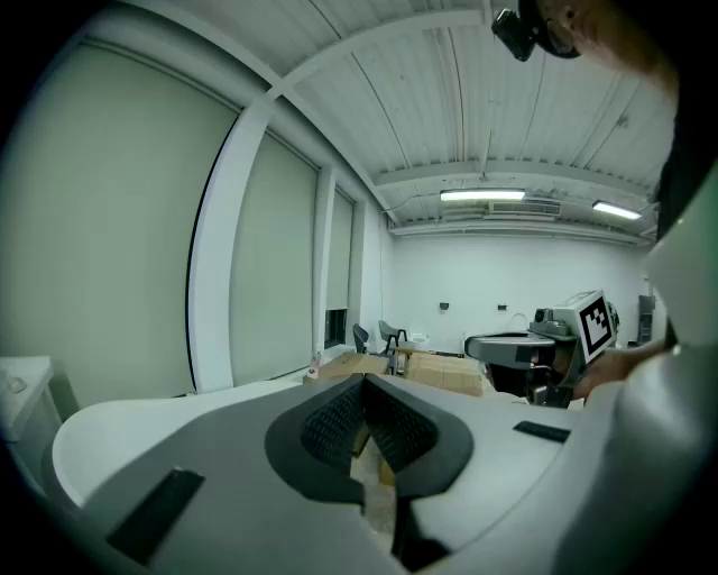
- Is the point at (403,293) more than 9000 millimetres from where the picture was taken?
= Nope.
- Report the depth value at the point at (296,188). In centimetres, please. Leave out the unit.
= 152.9
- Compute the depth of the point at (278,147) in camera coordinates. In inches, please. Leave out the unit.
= 49.1
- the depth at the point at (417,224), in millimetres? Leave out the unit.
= 3436
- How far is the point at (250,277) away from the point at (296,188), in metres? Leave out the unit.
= 1.033
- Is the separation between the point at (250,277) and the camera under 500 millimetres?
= Nope.
